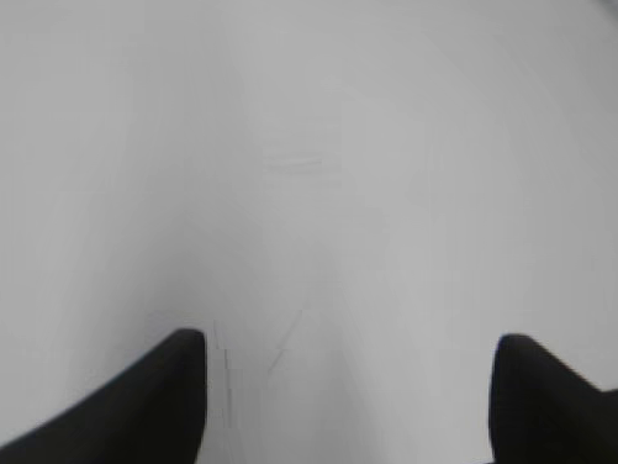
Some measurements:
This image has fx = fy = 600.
1. camera to pixel (265, 277) distance pls
Reply in plain English.
Pixel (265, 277) is at a depth of 13.3 in.
2. How far is pixel (8, 11) from where the picture was taken? Reply in plain English.
The depth at pixel (8, 11) is 16.7 in.
3. Tell me the distance between the camera and pixel (104, 159). Reply in plain English.
The depth of pixel (104, 159) is 14.7 in.
